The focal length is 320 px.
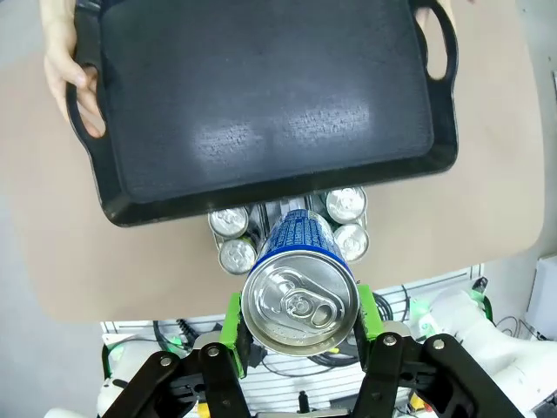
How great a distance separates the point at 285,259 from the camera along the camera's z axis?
122 millimetres

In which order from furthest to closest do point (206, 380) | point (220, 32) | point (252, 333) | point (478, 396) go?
point (220, 32) → point (252, 333) → point (206, 380) → point (478, 396)

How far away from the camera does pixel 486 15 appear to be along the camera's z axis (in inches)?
17.45

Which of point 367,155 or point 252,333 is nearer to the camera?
point 252,333

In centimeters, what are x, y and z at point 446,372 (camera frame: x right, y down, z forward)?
(5.3, 5.0, 8.1)

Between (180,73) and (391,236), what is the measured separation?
430 millimetres

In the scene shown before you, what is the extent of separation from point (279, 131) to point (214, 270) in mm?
317

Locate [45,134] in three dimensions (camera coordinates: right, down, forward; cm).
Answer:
(-45.9, -15.4, 48.9)

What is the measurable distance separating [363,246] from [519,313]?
2.01 metres

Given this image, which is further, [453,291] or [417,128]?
[453,291]

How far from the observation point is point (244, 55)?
29.6cm

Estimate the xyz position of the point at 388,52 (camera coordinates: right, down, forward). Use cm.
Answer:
(11.8, -17.1, 29.4)

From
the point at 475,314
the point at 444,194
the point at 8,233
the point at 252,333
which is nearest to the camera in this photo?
the point at 252,333

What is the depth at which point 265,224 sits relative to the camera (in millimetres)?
432

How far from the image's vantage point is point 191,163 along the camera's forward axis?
32.8cm

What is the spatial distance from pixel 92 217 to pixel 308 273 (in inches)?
21.40

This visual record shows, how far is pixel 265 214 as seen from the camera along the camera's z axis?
42.9 centimetres

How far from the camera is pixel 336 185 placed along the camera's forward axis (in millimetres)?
314

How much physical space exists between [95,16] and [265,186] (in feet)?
0.93

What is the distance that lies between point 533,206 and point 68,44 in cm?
84.2

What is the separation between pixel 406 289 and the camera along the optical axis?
0.72 metres

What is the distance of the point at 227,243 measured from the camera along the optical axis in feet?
1.34

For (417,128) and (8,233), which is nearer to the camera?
(417,128)
